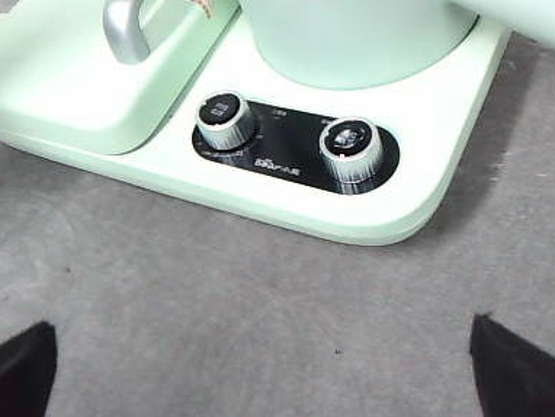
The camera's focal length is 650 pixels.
What distance is the spot at pixel (387, 182) from the camera at?
(A) 36 centimeters
(B) 59 centimeters
(C) 96 centimeters
(A)
What distance is there between the spot at pixel (112, 156) and the spot at pixel (324, 201)?
(A) 8 centimeters
(B) 15 centimeters
(B)
Find the distance between the spot at pixel (538, 21) and the camera.
(A) 31 centimeters
(B) 3 centimeters
(C) 15 centimeters
(D) 7 centimeters
(A)
How far is the spot at pixel (387, 182) from the spot at pixel (538, 21)?
(A) 16 centimeters
(B) 24 centimeters
(C) 37 centimeters
(D) 11 centimeters
(D)
Which of the spot at pixel (324, 201) and the spot at pixel (48, 265) is the camera farther from?
(A) the spot at pixel (48, 265)
(B) the spot at pixel (324, 201)
(A)
